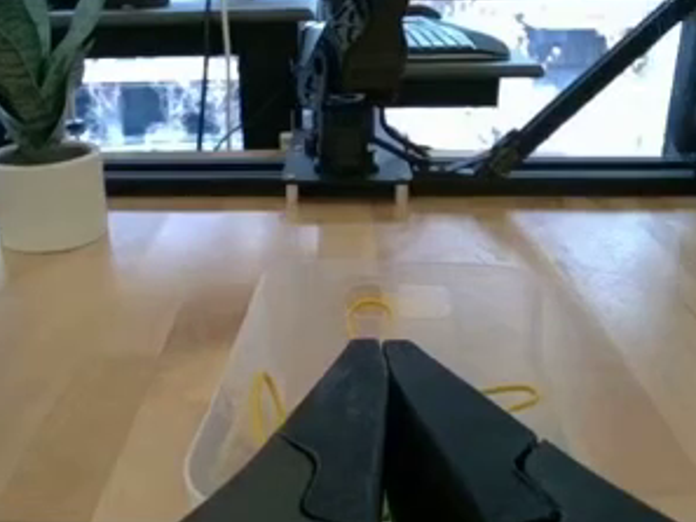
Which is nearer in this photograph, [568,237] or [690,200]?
[568,237]

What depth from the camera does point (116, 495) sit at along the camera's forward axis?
34.9cm

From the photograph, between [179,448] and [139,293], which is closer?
[179,448]

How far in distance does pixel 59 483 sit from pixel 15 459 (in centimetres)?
3.2

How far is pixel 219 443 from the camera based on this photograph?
0.39m

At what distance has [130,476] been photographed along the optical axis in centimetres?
36.2

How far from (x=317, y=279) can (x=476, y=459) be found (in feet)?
1.68

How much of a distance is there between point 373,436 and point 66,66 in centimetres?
60.3

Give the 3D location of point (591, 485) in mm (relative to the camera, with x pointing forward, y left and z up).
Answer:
(67, -21, -19)

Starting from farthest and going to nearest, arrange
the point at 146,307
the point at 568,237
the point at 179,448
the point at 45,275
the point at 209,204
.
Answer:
the point at 209,204 → the point at 568,237 → the point at 45,275 → the point at 146,307 → the point at 179,448

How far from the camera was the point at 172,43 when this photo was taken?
122.3cm

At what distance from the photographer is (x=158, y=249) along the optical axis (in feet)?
2.07

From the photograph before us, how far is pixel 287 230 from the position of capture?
0.68 m

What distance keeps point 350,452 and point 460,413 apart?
0.02m

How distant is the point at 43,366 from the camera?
1.489 ft

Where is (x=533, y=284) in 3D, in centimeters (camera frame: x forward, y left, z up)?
(57.8, -13.6, -1.7)

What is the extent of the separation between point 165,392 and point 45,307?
152 millimetres

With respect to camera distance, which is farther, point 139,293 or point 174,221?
point 174,221

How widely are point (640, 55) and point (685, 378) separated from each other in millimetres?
384

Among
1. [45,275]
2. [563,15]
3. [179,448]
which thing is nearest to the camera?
[179,448]

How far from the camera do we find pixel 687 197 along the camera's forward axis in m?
0.78

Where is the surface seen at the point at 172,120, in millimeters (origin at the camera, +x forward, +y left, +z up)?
(2460, 583, 463)

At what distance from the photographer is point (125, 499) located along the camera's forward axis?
0.35 metres
